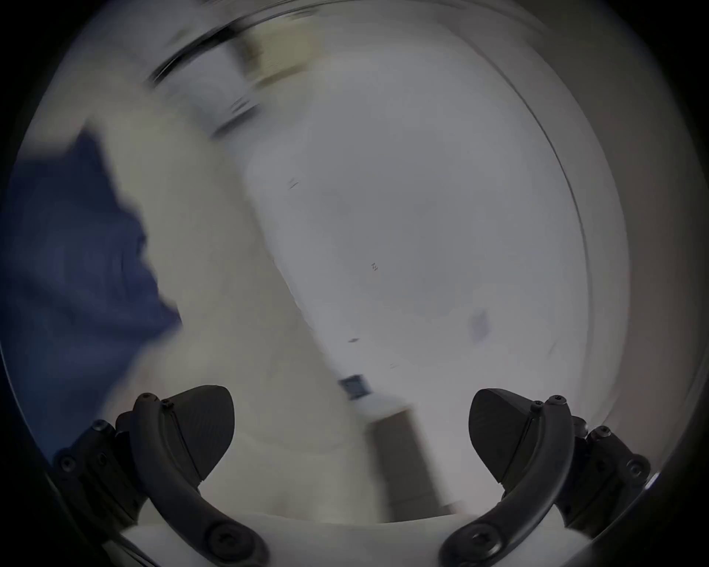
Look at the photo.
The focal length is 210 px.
* **sensor-to-spot at x=447, y=133 distance:** 110 cm.
* **the spot at x=380, y=150 depth (from camera):** 109 cm.
* **the spot at x=307, y=257 range from camera:** 113 cm.
* **Euclidean distance the spot at x=380, y=150 to the spot at x=447, y=133:** 52 cm.
* **viewer distance to the spot at x=516, y=164:** 116 cm.
* **d(the spot at x=307, y=257, the spot at x=516, y=164):** 174 cm.
